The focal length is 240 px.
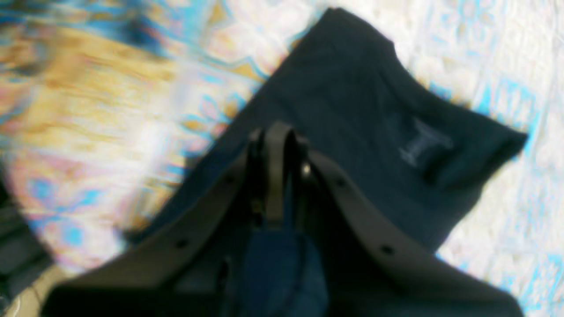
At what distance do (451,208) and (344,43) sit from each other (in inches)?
7.59

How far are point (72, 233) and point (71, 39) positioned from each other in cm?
14.1

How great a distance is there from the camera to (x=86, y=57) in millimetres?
168

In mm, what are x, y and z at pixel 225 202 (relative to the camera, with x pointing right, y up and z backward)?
(-17, -13, -73)

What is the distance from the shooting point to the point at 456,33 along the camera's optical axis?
21.9 centimetres

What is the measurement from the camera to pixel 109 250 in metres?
0.189

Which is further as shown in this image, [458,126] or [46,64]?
[458,126]

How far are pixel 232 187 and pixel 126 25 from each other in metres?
0.166

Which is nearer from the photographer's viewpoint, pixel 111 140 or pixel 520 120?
pixel 111 140

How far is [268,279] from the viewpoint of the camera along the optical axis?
0.217 meters

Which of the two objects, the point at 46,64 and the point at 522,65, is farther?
the point at 522,65

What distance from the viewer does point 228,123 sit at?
19.2cm

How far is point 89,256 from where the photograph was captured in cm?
18.6

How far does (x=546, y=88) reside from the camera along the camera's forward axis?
0.810ft

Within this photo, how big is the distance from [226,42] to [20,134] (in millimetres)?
160

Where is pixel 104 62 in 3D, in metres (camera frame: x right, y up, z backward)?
(-0.126, 0.069, -0.170)

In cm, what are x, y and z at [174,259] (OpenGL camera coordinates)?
(-2.3, -2.2, -5.1)

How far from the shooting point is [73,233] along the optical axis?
182 mm

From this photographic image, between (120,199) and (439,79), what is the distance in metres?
0.293

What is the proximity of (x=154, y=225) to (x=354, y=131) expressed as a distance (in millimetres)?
185

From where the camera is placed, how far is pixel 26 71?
0.163 m
